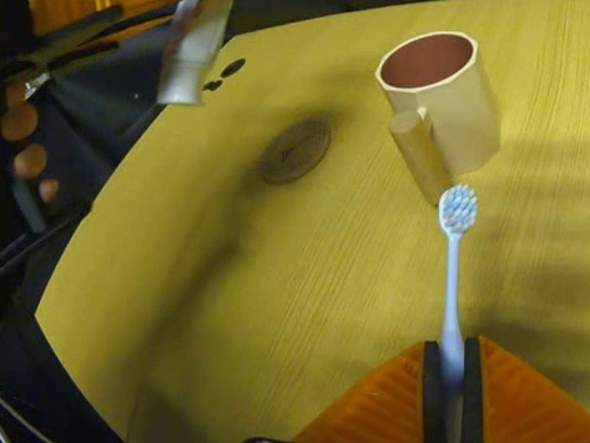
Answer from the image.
### Estimate the camera's range to the surface at 398,196.
A. 0.33 meters
B. 0.16 meters
A

### Between the surface at 223,197 and the surface at 202,418, which is nearer the lens?
A. the surface at 223,197
B. the surface at 202,418
B

### What's the distance from my viewpoint to the surface at 359,111?
A. 0.86 meters
B. 0.42 meters
B

### Where along the depth axis is the surface at 478,184, counting from the camera?
A. 0.44 meters
B. 0.68 meters
C. 0.29 meters
D. 1.05 meters
C

### What's the length of the vector from the surface at 202,418 to the surface at 223,197?
A. 0.48 meters
B. 0.28 meters
C. 0.83 meters
D. 0.16 meters
B

